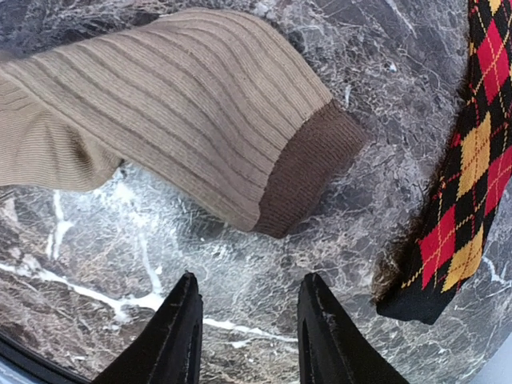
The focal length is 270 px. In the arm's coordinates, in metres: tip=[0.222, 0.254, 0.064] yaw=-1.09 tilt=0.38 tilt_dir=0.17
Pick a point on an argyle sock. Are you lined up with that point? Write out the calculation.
Argyle sock: pixel (472, 152)
Going straight down, the gripper lands at: (239, 227)
Error right in the image ≈ 0.140 m
Error up in the image ≈ 0.041 m
Image right, in the arm's axes = (cos(yaw), sin(yaw)) = (cos(-1.09), sin(-1.09)) = (0.462, -0.887)
Image up, in the arm's axes = (-sin(yaw), cos(yaw)) = (0.887, 0.462)
Move = error right × image right + error up × image up = 0.140 × (0.462, -0.887) + 0.041 × (0.887, 0.462) = (0.101, -0.105) m
Target = tip + move = (0.222, 0.254) + (0.101, -0.105) = (0.323, 0.149) m
Distance to move = √(0.101² + (-0.105)²) = 0.146 m
Lined up (within 0.02 m)? 0.146 ≥ 0.02, so no
